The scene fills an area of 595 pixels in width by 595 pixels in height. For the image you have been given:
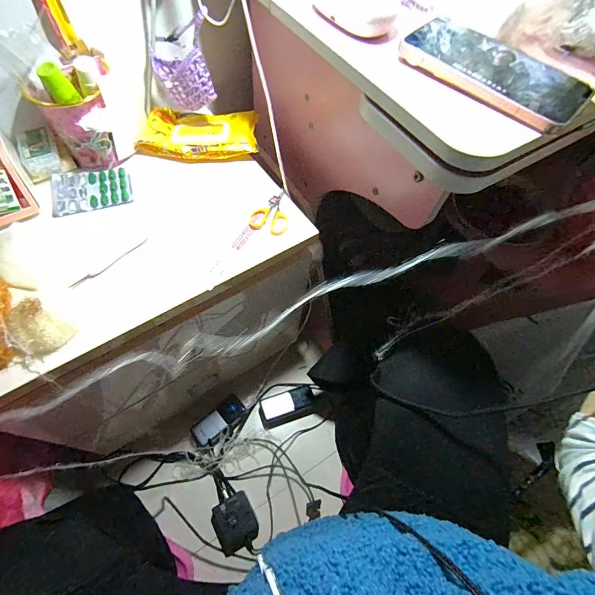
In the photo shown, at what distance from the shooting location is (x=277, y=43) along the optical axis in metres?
0.49

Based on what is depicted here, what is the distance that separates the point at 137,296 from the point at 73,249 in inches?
4.59

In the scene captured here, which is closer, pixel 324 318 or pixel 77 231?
pixel 77 231

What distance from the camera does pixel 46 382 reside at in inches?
15.31

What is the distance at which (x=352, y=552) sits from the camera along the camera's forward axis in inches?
9.74

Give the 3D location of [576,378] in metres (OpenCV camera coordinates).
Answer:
(0.430, 0.126, 0.574)

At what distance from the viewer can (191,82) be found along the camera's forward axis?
20.35 inches

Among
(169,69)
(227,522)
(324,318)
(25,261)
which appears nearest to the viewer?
(25,261)

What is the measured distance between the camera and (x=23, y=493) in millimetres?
499

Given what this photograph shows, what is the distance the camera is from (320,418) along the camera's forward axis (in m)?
0.84

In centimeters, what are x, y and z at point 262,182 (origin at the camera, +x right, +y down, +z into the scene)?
(-6.2, -18.9, 56.5)

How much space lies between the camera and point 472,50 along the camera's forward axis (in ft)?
1.06

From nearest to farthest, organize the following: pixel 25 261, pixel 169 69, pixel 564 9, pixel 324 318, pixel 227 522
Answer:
pixel 564 9 < pixel 25 261 < pixel 169 69 < pixel 227 522 < pixel 324 318

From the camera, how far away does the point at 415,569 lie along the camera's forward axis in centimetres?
24.2

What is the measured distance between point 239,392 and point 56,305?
49.3 centimetres

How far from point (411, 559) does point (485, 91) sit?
1.195 ft

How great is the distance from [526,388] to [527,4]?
54.3 centimetres

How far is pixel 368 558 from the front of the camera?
0.24 meters

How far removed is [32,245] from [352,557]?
0.51 metres

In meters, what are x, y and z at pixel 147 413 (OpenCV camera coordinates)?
(-0.335, 0.256, 0.734)

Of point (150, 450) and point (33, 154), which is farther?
point (150, 450)

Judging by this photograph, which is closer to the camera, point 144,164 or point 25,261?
point 25,261

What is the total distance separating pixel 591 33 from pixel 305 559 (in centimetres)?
48.1
